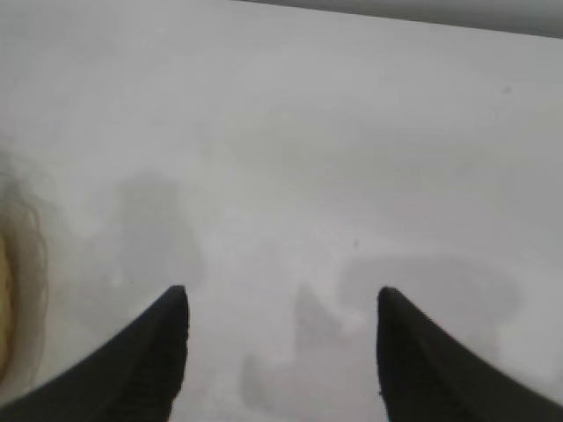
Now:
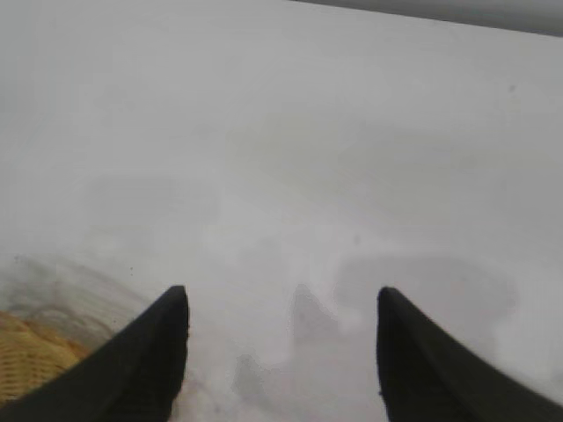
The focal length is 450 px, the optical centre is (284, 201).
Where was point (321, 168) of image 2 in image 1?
[321, 170]
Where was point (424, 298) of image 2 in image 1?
[425, 299]
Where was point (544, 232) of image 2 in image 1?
[544, 232]
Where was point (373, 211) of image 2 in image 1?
[373, 213]
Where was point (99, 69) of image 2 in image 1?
[99, 75]
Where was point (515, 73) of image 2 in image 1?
[513, 74]
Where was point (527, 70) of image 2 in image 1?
[525, 72]
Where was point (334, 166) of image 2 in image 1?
[334, 169]
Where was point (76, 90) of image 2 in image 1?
[75, 96]
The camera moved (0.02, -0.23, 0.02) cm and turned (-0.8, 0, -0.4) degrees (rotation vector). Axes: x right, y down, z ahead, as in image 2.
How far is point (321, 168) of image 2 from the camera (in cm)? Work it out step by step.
Same point in image 1: (321, 170)
Lens distortion: small
Without the rotation = (321, 170) rotated by (0.8, 0, 0.4) degrees = (321, 164)
Shift in y = 164 - 168 = -4 px, too small to triangulate
Depth by eye: about 30.5 cm
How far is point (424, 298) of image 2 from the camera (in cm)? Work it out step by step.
Same point in image 1: (425, 299)
Lens distortion: small
Without the rotation = (425, 299) rotated by (0.8, 0, 0.4) degrees = (424, 293)
Shift in y = 293 - 298 = -5 px, too small to triangulate
Depth by eye: about 26.5 cm
